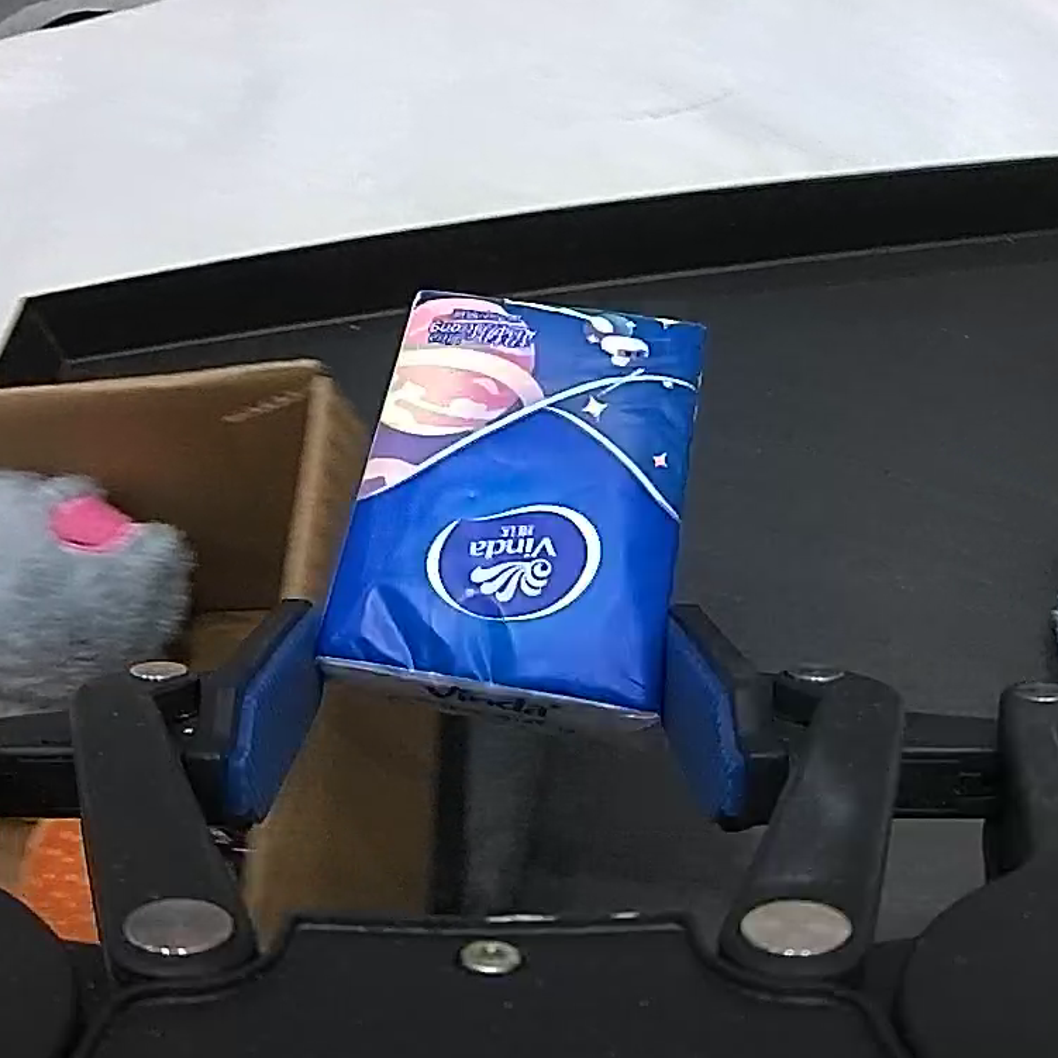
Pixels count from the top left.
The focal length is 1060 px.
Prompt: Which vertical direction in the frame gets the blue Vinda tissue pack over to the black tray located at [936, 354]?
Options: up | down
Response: up

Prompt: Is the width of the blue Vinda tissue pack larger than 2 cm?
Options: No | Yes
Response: Yes

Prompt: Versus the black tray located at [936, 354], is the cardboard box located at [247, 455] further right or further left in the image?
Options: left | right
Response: left

